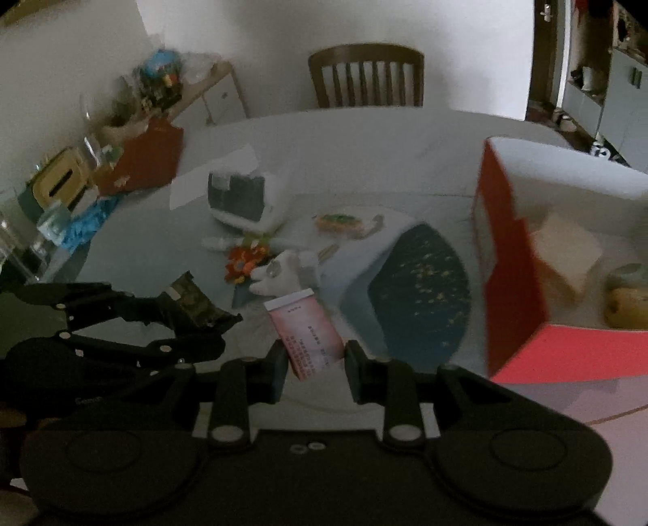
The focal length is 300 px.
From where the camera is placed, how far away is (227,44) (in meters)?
0.93

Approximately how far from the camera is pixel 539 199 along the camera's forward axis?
0.27 m

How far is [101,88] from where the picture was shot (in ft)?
2.19

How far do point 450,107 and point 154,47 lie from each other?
1.31 m

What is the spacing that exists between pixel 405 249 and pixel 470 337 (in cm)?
11.7

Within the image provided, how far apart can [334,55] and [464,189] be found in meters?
0.93

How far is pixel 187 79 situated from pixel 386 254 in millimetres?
1145

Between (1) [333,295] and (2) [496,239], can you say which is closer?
(2) [496,239]

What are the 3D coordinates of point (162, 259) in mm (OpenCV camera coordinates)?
(-210, -23, 372)

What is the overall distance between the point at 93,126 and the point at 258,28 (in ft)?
2.37

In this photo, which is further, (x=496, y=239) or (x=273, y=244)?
(x=273, y=244)

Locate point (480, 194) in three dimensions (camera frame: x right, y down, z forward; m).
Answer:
(0.170, -0.086, 0.275)

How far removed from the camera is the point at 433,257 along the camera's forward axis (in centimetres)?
29.5

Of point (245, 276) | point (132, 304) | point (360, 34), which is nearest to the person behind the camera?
point (132, 304)

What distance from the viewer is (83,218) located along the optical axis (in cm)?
45.9

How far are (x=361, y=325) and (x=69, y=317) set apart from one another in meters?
0.24

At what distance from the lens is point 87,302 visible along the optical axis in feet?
0.56

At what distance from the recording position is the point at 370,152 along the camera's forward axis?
43.0 cm

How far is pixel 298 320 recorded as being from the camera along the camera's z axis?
14.1 cm

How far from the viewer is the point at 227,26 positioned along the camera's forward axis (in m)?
0.86

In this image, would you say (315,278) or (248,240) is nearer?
(315,278)

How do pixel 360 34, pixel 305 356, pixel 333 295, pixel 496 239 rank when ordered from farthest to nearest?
pixel 360 34 → pixel 333 295 → pixel 496 239 → pixel 305 356

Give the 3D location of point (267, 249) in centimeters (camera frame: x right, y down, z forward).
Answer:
(-5.4, -2.9, 32.0)
